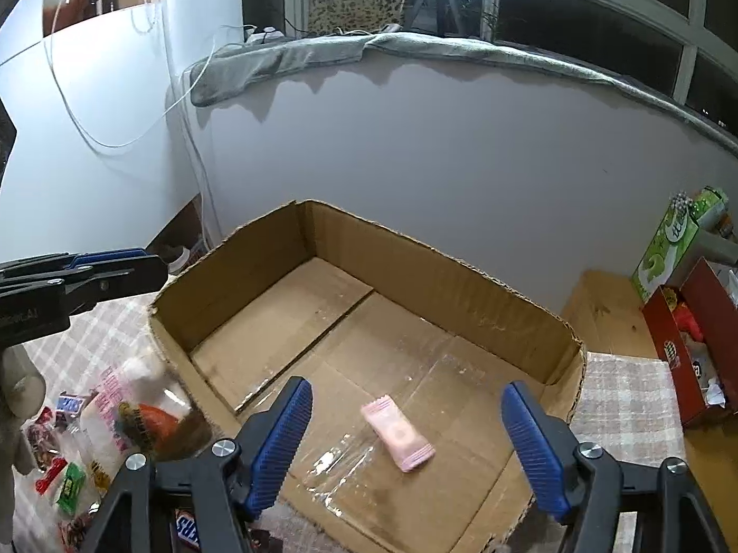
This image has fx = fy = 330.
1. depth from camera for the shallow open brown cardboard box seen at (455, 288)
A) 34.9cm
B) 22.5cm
B)
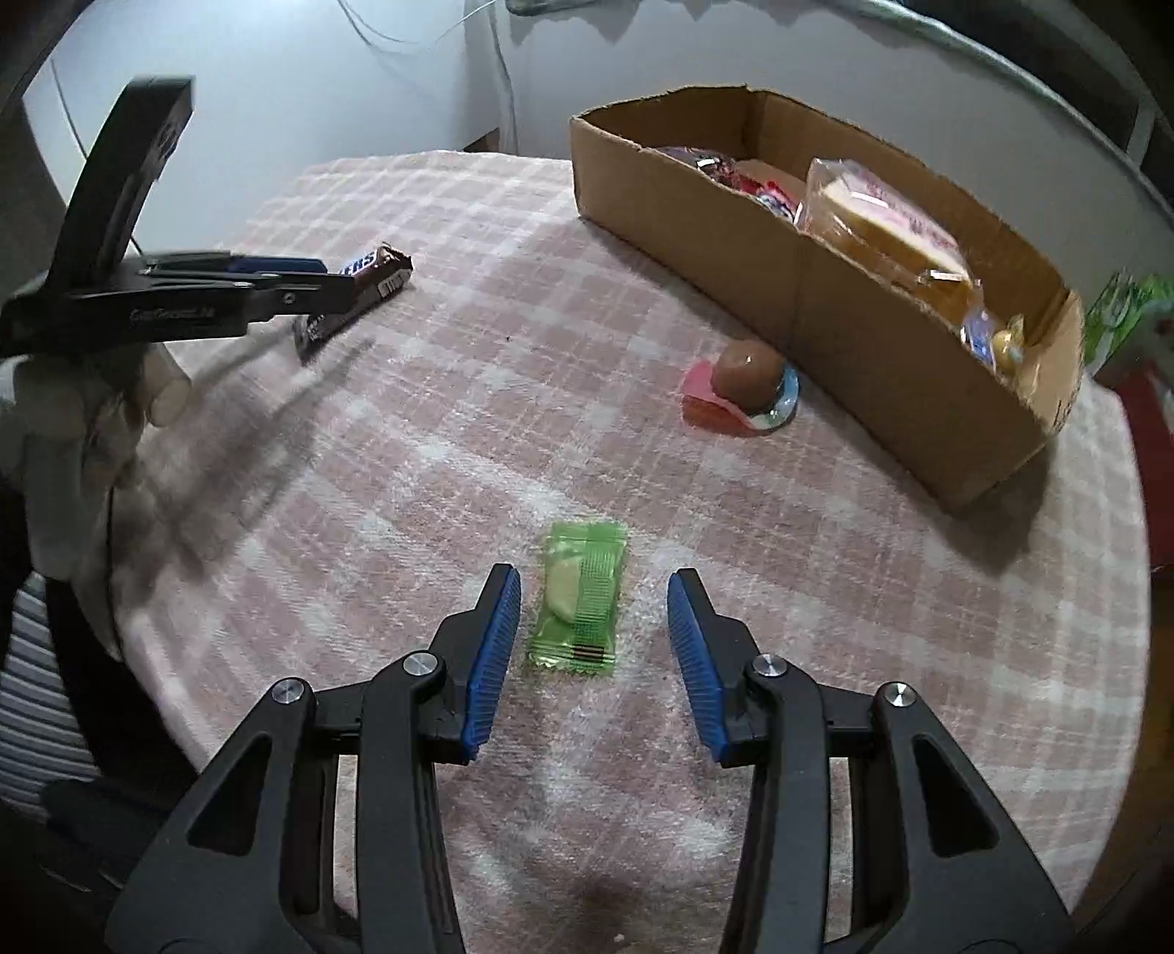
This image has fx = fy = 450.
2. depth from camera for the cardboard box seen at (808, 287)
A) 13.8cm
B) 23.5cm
A)
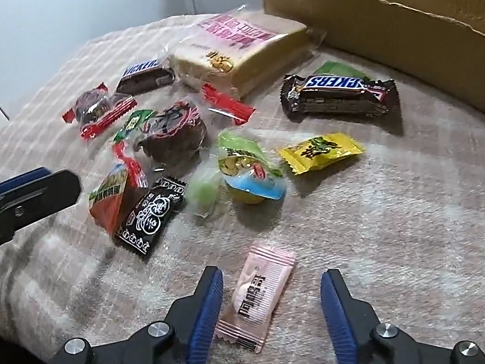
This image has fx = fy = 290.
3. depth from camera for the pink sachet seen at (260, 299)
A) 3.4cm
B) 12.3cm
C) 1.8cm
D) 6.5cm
B)
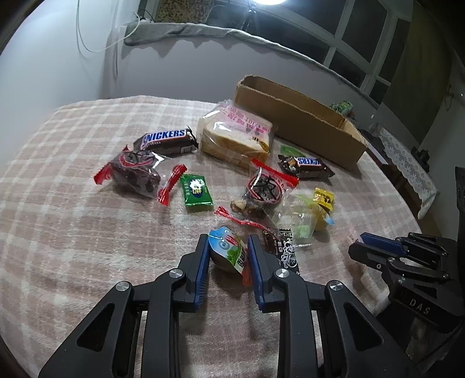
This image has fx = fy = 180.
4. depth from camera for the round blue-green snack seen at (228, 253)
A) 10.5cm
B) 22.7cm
A)
